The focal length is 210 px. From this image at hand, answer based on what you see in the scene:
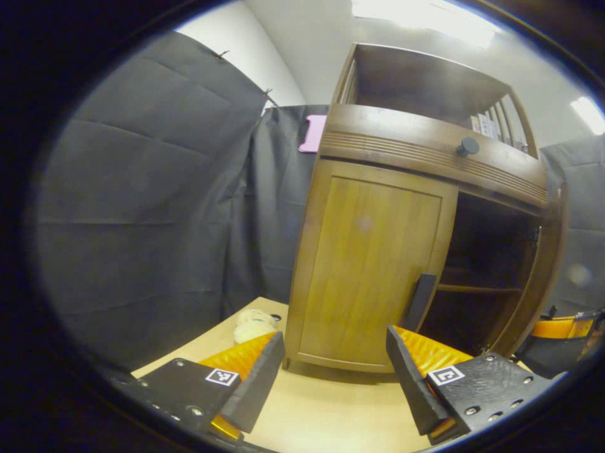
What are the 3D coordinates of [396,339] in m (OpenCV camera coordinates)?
(0.057, 0.083, 0.099)

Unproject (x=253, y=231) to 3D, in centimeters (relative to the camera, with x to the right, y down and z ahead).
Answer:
(-27.4, 3.3, 110.4)

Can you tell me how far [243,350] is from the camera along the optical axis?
0.10 meters

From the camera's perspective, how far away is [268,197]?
109.4 cm

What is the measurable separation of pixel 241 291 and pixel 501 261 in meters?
1.24

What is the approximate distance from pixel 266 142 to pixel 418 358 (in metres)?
1.23

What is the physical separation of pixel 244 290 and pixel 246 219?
1.553 feet

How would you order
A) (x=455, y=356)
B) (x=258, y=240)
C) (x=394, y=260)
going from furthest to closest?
1. (x=258, y=240)
2. (x=394, y=260)
3. (x=455, y=356)

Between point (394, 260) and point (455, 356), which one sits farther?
point (394, 260)

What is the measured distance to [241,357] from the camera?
3.49 inches

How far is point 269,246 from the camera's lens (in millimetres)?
1097

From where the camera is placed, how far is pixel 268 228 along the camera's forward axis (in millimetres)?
1095

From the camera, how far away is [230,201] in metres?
1.08

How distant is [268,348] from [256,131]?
1.25 metres

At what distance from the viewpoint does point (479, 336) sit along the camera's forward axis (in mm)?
324

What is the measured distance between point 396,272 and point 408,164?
0.21 meters

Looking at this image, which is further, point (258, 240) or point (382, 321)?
point (258, 240)

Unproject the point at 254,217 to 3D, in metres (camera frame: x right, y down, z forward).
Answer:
(-0.265, -0.057, 1.096)

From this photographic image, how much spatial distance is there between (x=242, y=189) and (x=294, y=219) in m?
0.36

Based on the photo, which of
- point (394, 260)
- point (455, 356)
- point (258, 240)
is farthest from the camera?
point (258, 240)

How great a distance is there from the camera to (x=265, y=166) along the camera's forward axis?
1.09 metres

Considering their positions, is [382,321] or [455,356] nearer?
[455,356]

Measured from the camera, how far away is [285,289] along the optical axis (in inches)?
43.24
